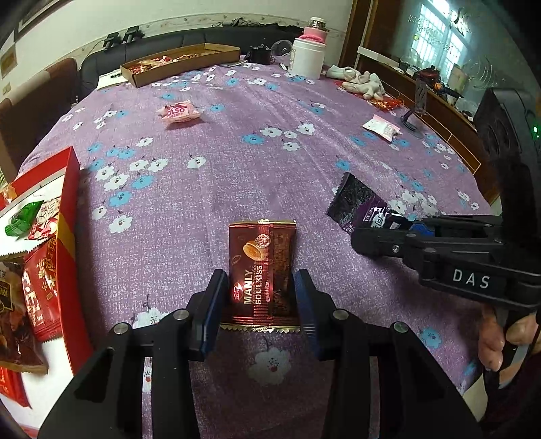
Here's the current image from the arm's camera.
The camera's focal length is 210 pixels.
camera-to-pixel (118,232) distance - 0.136m
depth to pixel (216,373) - 0.091m
distance from camera to pixel (272,146) - 0.218m
far object pixel (406,182) vs pixel (329,119) - pixel (329,119)
